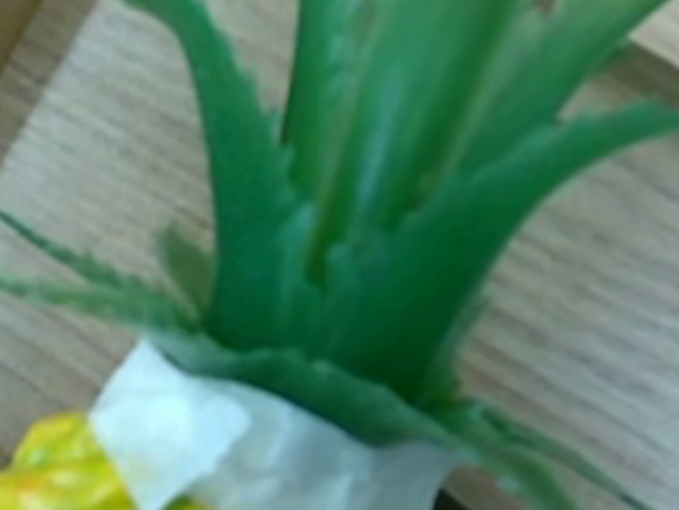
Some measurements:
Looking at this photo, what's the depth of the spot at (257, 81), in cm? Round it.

about 12 cm

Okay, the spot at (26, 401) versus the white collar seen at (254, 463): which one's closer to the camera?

the white collar seen at (254, 463)

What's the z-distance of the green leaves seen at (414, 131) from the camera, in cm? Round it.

about 8 cm

